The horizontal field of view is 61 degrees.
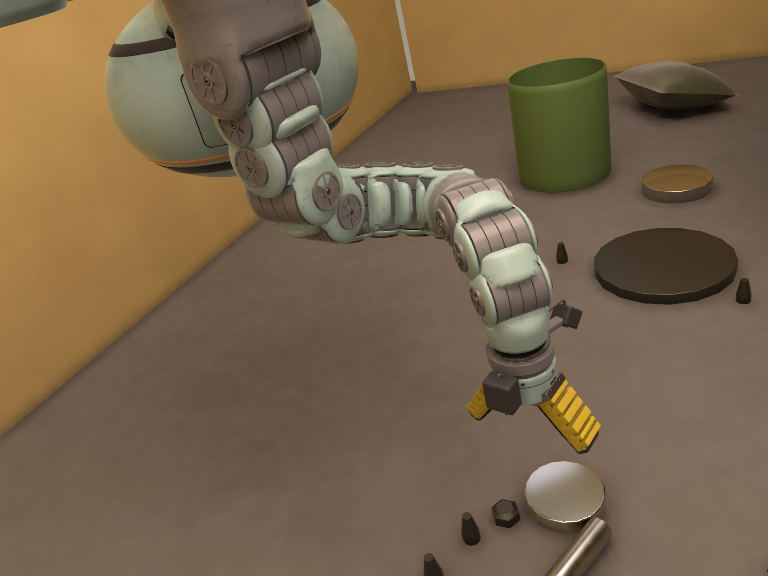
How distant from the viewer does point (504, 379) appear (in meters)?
0.651

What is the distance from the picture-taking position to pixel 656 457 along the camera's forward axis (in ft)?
3.378

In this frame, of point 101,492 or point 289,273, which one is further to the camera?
point 289,273

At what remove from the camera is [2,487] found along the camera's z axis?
132.6cm

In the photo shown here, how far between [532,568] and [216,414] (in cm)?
74.2

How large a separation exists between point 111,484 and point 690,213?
4.878 ft

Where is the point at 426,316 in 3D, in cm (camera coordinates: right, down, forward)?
(10.0, 6.7, 152.0)

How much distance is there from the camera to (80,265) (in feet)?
5.415

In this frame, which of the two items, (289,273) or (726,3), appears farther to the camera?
(726,3)

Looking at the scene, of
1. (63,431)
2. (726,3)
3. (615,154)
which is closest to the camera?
(63,431)

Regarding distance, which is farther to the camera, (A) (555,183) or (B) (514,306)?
(A) (555,183)

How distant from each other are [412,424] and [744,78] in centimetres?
204.2

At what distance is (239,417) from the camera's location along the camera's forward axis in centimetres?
135.1

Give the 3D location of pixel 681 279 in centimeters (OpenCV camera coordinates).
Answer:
(63.3, -1.8, 138.0)

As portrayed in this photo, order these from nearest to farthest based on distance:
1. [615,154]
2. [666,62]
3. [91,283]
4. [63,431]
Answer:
[63,431] → [91,283] → [615,154] → [666,62]

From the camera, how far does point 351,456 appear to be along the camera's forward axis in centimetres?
118.1

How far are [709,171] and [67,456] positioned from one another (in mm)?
1732

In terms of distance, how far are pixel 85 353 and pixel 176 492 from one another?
64.5cm

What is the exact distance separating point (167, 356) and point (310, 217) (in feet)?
3.534

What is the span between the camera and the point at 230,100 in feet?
1.996

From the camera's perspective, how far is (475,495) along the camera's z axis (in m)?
1.044

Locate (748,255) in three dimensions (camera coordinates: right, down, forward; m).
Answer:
(0.812, -0.072, 1.444)

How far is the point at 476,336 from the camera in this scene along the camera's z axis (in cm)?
141.0
